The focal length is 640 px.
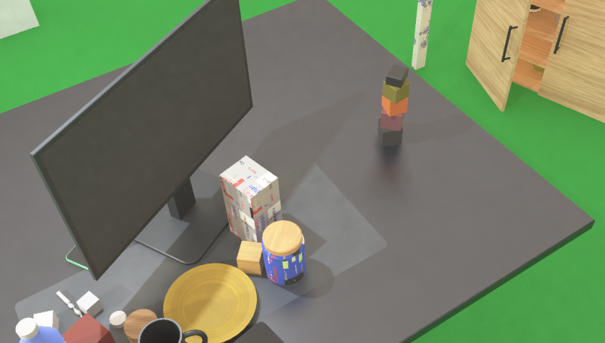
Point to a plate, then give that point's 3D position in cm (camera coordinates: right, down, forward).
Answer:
(211, 301), at (-17.1, 24.5, 119.8)

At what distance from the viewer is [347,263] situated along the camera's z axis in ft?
4.096

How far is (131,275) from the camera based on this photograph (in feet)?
4.106

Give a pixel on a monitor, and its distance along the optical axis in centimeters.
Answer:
(153,145), 113.5 centimeters

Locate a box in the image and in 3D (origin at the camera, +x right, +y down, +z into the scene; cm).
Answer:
(250, 199), at (-9.3, 4.9, 114.7)

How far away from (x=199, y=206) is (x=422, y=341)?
1.002 metres

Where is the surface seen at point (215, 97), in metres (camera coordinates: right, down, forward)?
(-0.173, -0.146, 1.263)

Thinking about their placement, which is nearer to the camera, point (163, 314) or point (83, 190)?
point (83, 190)

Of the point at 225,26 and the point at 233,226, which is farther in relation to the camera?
the point at 233,226

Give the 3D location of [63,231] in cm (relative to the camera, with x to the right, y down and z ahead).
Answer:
(-50.1, 12.5, 133.5)

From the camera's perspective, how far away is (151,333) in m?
1.080

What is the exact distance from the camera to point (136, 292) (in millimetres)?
1224

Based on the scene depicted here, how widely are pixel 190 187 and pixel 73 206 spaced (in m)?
0.344

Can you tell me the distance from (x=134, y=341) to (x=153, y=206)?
0.247m

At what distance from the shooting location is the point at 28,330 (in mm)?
957

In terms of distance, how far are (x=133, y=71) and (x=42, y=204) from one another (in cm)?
52.7

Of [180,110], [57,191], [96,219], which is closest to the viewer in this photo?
[57,191]

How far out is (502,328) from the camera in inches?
79.88

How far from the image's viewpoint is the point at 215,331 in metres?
1.152

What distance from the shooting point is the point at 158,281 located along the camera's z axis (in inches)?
48.76
